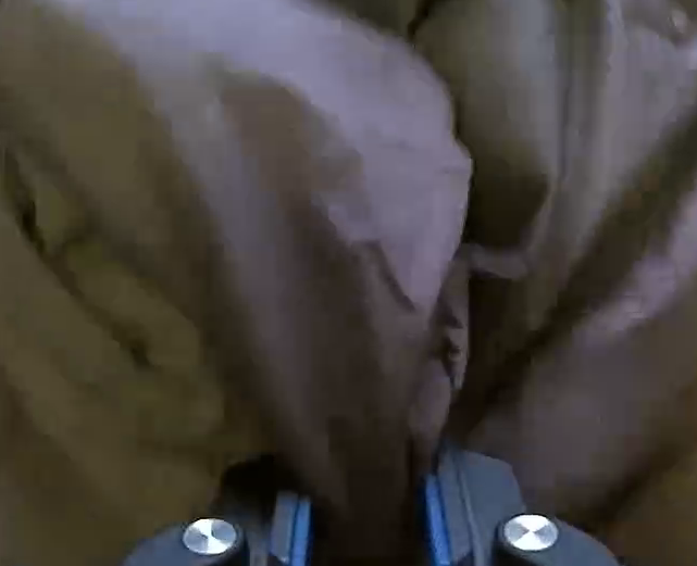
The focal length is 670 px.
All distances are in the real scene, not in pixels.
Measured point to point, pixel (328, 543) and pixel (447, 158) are 65mm apart.
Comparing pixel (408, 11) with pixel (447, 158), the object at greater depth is pixel (408, 11).
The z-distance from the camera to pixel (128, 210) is 101mm.
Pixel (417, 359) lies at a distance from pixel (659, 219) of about 67mm.
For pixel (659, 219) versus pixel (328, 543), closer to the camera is pixel (328, 543).
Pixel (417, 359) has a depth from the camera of 96mm.
